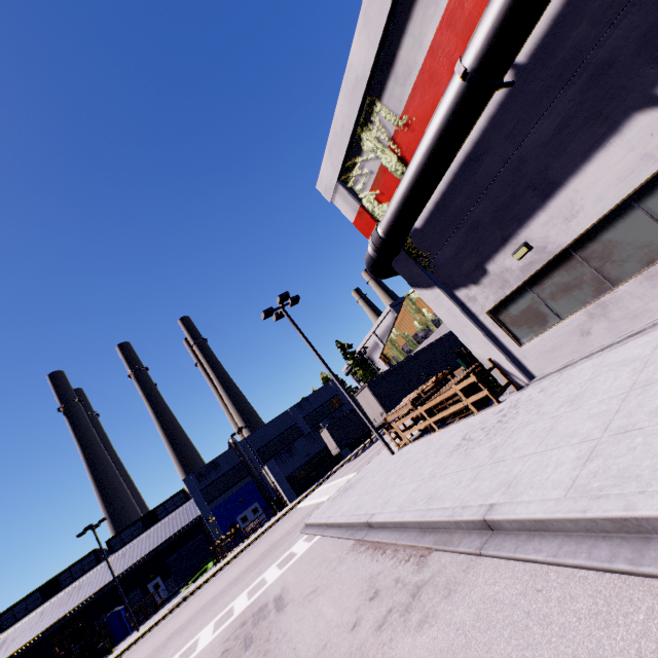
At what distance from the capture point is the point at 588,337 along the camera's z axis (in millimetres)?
8688

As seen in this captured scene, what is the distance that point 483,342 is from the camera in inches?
435

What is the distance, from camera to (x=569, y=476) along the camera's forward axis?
434 cm

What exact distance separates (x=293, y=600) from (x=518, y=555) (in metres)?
6.99

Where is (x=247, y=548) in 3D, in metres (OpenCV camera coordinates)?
(-7.13, 19.16, 28.72)

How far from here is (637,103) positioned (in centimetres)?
623

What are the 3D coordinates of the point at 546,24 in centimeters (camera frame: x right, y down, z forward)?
(444, -622, 671)

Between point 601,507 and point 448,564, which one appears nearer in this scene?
point 601,507

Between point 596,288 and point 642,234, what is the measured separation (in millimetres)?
1483

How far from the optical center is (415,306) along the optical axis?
37219 mm

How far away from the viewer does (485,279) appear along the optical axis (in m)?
10.2

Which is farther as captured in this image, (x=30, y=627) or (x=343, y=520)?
(x=30, y=627)

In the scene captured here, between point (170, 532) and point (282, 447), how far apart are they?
53.6ft

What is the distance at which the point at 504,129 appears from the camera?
26.5 feet

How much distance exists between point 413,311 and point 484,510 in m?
34.1

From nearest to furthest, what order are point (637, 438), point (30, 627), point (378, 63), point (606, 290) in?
point (637, 438)
point (606, 290)
point (378, 63)
point (30, 627)

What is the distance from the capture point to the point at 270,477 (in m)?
39.1

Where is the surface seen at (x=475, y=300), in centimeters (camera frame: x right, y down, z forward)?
(483, -93, 1084)

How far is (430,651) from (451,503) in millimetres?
2727

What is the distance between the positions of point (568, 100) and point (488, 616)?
9.28 m

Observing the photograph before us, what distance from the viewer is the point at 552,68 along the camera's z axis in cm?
693

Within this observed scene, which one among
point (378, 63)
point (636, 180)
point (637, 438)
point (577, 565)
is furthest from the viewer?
point (378, 63)
